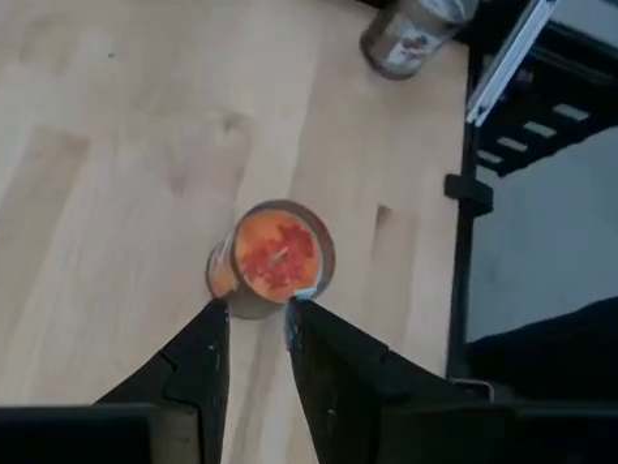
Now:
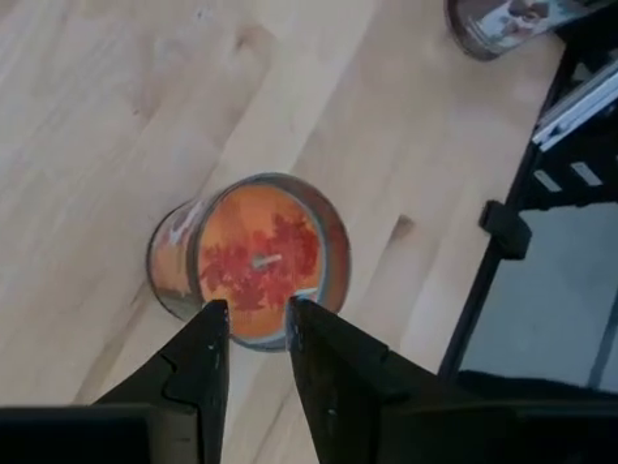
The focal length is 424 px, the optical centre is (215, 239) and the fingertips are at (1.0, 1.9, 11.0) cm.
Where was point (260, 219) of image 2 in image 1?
[269, 230]
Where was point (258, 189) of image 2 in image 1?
[263, 213]
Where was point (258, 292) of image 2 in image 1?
[282, 275]
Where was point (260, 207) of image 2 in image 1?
[267, 223]
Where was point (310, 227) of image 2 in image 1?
[303, 228]
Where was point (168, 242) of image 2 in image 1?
[218, 263]
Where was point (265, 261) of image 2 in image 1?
[279, 254]
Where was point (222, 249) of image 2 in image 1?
[250, 255]
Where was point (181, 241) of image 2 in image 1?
[225, 258]
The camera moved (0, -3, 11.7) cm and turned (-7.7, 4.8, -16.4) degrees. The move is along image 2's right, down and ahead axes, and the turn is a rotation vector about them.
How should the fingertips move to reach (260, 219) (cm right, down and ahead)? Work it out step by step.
Same point in image 1: (269, 230)
Lens distortion: small
Without the rotation = (269, 230) rotated by (7.7, -4.8, 16.4) degrees = (242, 184)
Disparity in y = 184 − 219 = -35 px
Pixels from centre = 184 − 239 = -55 px
Depth = (focal length × move down − pixels from centre × move ahead) ÷ disparity = (424 × (-3) − (-55) × 11.7) ÷ (-35) = (-1272 − (-643.5)) ÷ (-35) = -628.5 ÷ (-35) = 18.0 cm
Right of the camera = (x − centre x) × depth ÷ focal length = (260 − 215) × 18.0 ÷ 424 = 1.9 cm
Down from the camera = (y − centre y) × depth ÷ focal length = (219 − 239) × 18.0 ÷ 424 = -0.8 cm
Offset = (right, down, depth) − fingertips = (1.9, -0.8, 18.0) − (1.0, 1.9, 11.0) = (0.9, -2.7, 7.0) cm
Would the fingertips close on that exact spot? no
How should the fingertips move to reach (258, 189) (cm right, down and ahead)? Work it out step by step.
Same point in image 1: (263, 213)
Lens distortion: small
Without the rotation = (263, 213) rotated by (7.7, -4.8, 16.4) degrees = (242, 166)
Disparity in y = 166 − 189 = -23 px
Pixels from centre = 166 − 239 = -73 px
Depth = (focal length × move down − pixels from centre × move ahead) ÷ disparity = (424 × (-3) − (-73) × 11.7) ÷ (-23) = (-1272 − (-854.1)) ÷ (-23) = -417.9 ÷ (-23) = 18.2 cm
Right of the camera = (x − centre x) × depth ÷ focal length = (258 − 215) × 18.2 ÷ 424 = 1.8 cm
Down from the camera = (y − centre y) × depth ÷ focal length = (189 − 239) × 18.2 ÷ 424 = -2.1 cm
Offset = (right, down, depth) − fingertips = (1.8, -2.1, 18.2) − (1.0, 1.9, 11.0) = (0.8, -4.0, 7.2) cm
Would the fingertips close on that exact spot? no
